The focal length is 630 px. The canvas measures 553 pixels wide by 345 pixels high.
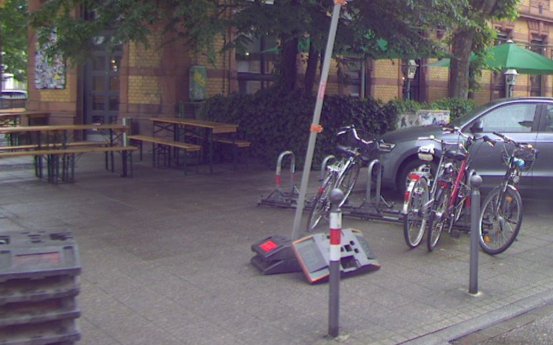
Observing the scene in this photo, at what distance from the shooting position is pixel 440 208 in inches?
242

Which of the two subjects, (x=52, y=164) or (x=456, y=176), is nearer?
(x=456, y=176)

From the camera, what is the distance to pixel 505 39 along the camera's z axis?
59.9ft

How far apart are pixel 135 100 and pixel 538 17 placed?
15.9 m

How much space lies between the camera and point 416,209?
20.5 ft

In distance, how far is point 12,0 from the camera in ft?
10.5

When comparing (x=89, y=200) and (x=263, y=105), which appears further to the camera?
(x=263, y=105)

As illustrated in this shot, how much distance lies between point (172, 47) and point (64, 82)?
2772 millimetres

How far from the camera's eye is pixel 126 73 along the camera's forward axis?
48.1ft

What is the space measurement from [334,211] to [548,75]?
19.2 metres

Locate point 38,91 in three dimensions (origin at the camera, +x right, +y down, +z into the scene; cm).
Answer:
(-537, -184, 1553)

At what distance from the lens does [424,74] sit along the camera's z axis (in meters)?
19.3

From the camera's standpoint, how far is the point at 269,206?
8.02m

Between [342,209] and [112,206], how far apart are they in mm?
2693

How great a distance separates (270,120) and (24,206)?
193 inches

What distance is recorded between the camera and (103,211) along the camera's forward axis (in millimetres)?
7734

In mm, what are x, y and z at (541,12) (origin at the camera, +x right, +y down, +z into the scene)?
(10146, -5866, 22694)

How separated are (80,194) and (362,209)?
12.1 ft

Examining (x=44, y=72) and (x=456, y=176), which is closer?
(x=456, y=176)

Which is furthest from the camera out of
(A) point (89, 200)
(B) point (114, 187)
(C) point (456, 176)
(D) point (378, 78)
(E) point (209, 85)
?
(D) point (378, 78)

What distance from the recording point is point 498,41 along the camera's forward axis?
1830 centimetres

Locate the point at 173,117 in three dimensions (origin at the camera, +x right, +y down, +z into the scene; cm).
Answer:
(-180, -96, 1180)

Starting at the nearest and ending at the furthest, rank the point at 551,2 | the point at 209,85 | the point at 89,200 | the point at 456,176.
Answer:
the point at 456,176, the point at 89,200, the point at 209,85, the point at 551,2
